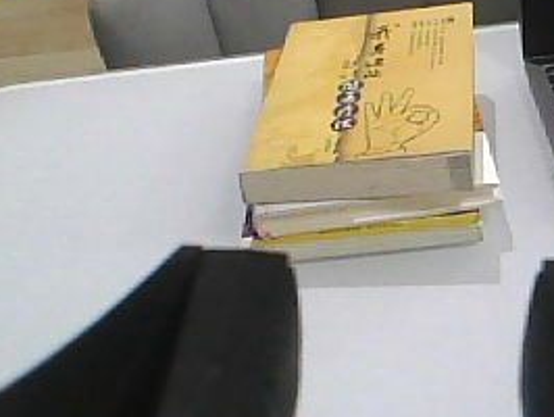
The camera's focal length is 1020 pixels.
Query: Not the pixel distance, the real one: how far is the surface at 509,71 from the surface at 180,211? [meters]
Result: About 0.289 m
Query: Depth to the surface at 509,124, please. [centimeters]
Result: About 74.9 cm
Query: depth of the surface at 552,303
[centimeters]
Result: About 10.4 cm
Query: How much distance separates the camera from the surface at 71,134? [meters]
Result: About 0.842 m
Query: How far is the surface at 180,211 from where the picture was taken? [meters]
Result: About 0.730 m
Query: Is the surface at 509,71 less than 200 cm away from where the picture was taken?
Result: Yes
